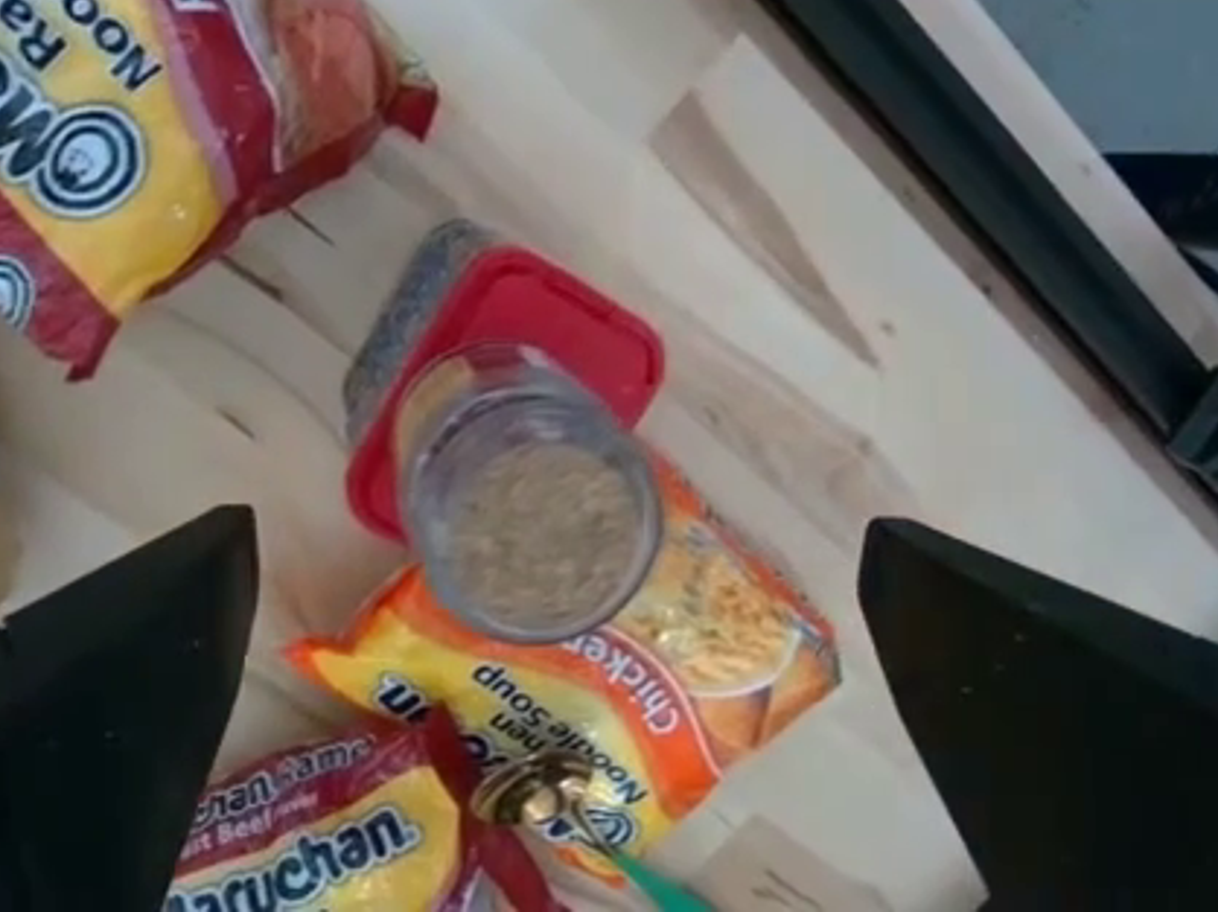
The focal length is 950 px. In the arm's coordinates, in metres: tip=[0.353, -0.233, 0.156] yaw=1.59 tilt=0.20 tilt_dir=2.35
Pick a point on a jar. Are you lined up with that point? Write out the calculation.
Jar: at (523, 482)
Spot straight below the gripper: (518, 470)
Gap right in the image ~ 0.001 m
Gap up in the image ~ -0.002 m
Image right, in the arm's axes = (cos(yaw), sin(yaw)) = (cos(1.59), sin(1.59)) = (-0.019, 1.000)
Image up, in the arm's axes = (-sin(yaw), cos(yaw)) = (-1.000, -0.019)
Move = gap right * image right + gap up * image up = 0.001 * (-0.019, 1.000) + (-0.002) * (-1.000, -0.019) = (0.002, 0.001) m
Target = tip + move = (0.353, -0.233) + (0.002, 0.001) = (0.355, -0.232) m
Distance to move = sqrt(0.002**2 + 0.001**2) = 0.002 m
Lined up (within 0.02 m)? 0.002 < 0.02, so yes
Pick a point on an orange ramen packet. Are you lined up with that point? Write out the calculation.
Orange ramen packet: at (697, 633)
Spot straight below the gripper: (518, 470)
Gap right in the image ~ 0.075 m
Gap up in the image ~ -0.086 m
Image right, in the arm's axes = (cos(yaw), sin(yaw)) = (cos(1.59), sin(1.59)) = (-0.019, 1.000)
Image up, in the arm's axes = (-sin(yaw), cos(yaw)) = (-1.000, -0.019)
Move = gap right * image right + gap up * image up = 0.075 * (-0.019, 1.000) + (-0.086) * (-1.000, -0.019) = (0.085, 0.077) m
Target = tip + move = (0.353, -0.233) + (0.085, 0.077) = (0.438, -0.156) m
Distance to move = sqrt(0.085**2 + 0.077**2) = 0.115 m
Lined up (within 0.02 m)? 0.115 >= 0.02, so no
